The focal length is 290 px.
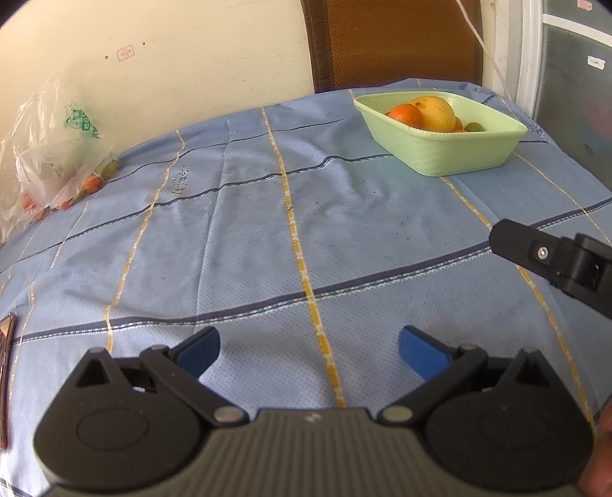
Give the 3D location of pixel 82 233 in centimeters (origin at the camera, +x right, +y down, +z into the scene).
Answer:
(-30.2, -3.9, 28.1)

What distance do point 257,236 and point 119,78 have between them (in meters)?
0.454

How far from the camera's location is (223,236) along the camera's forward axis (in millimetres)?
233

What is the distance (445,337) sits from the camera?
152 mm

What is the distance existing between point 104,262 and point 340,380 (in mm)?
249

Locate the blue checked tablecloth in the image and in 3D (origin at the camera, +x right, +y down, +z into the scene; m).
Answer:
(268, 229), at (-0.037, -0.027, 0.230)

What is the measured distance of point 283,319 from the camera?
0.566 feet

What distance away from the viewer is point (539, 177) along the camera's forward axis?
253mm

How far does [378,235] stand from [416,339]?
0.359ft

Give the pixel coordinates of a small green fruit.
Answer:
(474, 126)

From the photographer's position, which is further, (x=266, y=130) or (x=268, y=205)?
(x=266, y=130)

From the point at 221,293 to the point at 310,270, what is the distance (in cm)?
6.4

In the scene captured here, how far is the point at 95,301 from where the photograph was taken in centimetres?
19.6

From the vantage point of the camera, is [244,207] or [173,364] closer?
[173,364]

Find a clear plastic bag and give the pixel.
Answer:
(57, 161)

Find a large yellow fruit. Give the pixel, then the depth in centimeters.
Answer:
(436, 112), 25.9 centimeters

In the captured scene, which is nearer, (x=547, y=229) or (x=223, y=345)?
(x=223, y=345)

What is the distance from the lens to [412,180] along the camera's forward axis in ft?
0.849

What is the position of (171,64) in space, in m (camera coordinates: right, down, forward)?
(-0.249, -0.349, 0.363)

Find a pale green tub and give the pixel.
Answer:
[455,153]

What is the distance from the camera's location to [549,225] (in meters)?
0.200

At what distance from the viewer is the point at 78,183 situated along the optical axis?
356 millimetres
